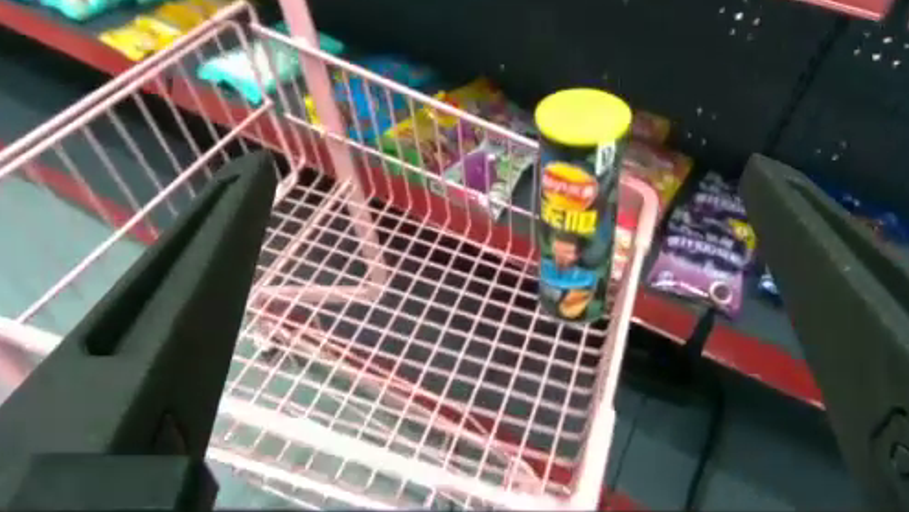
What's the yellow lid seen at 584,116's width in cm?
approx. 7.0 cm
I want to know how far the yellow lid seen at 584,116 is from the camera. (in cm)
approx. 43.7 cm
